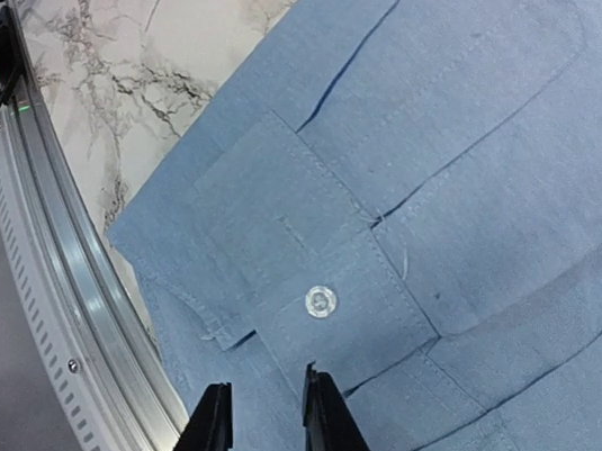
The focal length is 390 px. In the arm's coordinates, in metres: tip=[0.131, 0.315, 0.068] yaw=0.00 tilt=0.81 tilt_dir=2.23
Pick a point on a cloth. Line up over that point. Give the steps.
Cloth: pixel (409, 155)
Where the gripper would land: (322, 363)
Offset right in the image ≈ 0.034 m
Offset up in the image ≈ 0.072 m
Image right, in the arm's axes = (cos(yaw), sin(yaw)) = (cos(0.00), sin(0.00)) = (1.000, 0.000)
Image up, in the arm's axes = (-sin(yaw), cos(yaw)) = (0.000, 1.000)
Move = offset right × image right + offset up × image up = 0.034 × (1.000, 0.000) + 0.072 × (0.000, 1.000) = (0.034, 0.072) m
Goal = tip + move = (0.131, 0.315) + (0.034, 0.072) = (0.165, 0.387) m
Distance to move = √(0.034² + 0.072²) = 0.080 m
Lined up before moving (within 0.02 m)? 0.080 ≥ 0.02, so no
